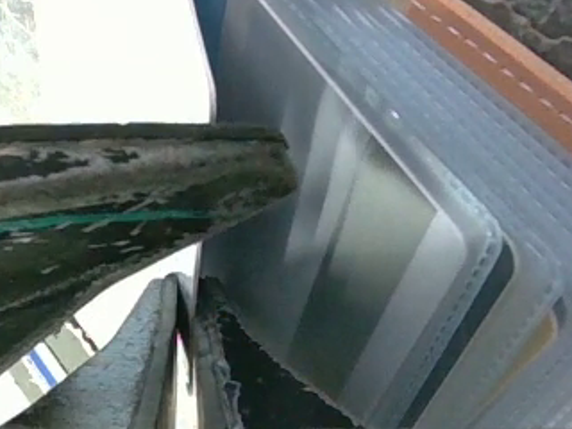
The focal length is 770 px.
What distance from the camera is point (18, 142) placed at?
7.3 centimetres

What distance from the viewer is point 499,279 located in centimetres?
9.1

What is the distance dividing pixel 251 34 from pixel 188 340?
4.9 centimetres

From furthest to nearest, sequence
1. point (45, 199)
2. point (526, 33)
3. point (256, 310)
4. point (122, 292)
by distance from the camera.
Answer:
point (122, 292) → point (256, 310) → point (526, 33) → point (45, 199)

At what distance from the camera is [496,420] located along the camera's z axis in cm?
10.4

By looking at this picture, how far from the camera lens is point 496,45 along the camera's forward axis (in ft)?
0.318

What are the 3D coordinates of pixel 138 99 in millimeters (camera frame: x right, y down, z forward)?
(-31, -24, 160)

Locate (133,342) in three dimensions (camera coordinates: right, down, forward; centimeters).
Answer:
(-2.1, 1.8, 10.6)

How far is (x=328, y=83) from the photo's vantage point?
10.0 centimetres

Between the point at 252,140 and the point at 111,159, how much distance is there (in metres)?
0.017

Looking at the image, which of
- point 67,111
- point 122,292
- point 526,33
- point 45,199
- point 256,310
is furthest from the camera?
point 122,292

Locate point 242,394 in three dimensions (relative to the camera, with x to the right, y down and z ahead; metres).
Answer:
(-0.005, 0.021, 0.089)

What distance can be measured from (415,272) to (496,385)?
0.018m

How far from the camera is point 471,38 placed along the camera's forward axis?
99 millimetres

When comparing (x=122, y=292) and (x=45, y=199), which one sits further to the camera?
(x=122, y=292)

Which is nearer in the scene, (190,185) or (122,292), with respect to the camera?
(190,185)

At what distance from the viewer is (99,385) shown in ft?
0.294

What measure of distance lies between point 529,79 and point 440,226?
2.1 centimetres

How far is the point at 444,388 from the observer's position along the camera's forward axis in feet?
0.347

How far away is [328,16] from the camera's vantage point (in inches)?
4.17

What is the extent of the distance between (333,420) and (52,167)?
0.131 feet

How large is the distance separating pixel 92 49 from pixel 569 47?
112 mm

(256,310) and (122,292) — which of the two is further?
(122,292)
